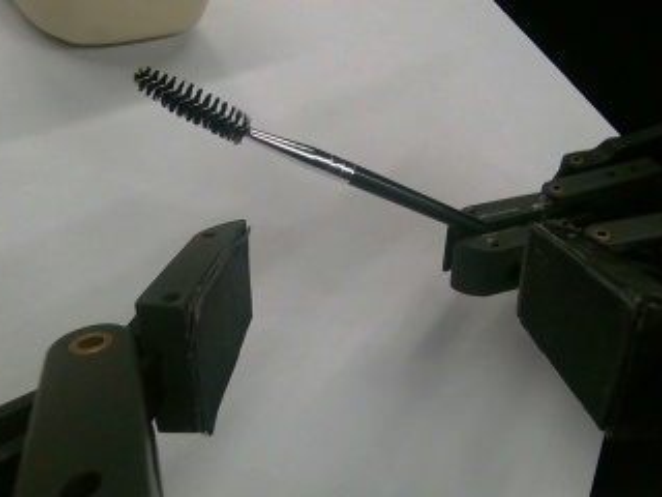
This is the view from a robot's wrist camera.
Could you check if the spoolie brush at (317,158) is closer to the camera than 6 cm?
no
